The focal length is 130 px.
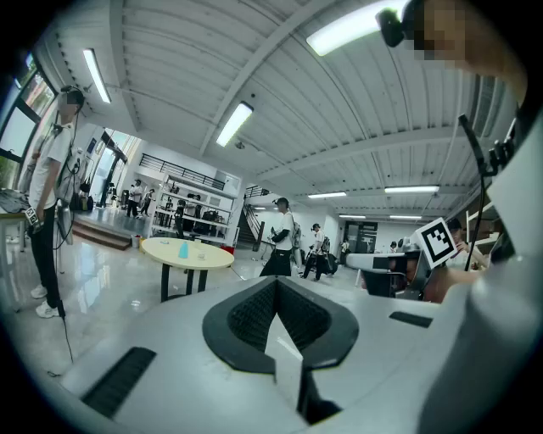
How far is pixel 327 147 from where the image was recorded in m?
2.116

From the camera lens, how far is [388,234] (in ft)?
15.397

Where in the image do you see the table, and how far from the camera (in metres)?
[187, 257], 0.961 metres

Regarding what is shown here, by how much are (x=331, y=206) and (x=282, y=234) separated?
429.8 cm

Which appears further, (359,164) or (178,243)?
(359,164)

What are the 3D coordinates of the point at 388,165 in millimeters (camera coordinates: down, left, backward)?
(-1000, -2303, -1974)

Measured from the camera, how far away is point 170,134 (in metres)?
2.381

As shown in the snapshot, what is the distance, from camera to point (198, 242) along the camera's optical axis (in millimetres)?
1361

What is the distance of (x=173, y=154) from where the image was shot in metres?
6.165

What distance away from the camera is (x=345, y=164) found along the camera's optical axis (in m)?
2.439

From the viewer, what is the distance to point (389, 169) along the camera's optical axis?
208.1 centimetres

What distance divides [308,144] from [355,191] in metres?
2.290

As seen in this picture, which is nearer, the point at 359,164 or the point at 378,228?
the point at 359,164

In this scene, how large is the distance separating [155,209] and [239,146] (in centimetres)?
218.7

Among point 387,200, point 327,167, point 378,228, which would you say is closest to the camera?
point 327,167

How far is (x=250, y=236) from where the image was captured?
6591mm

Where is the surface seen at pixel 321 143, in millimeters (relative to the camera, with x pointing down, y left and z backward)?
(-1312, -862, -2086)

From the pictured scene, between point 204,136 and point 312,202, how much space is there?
4.646 m
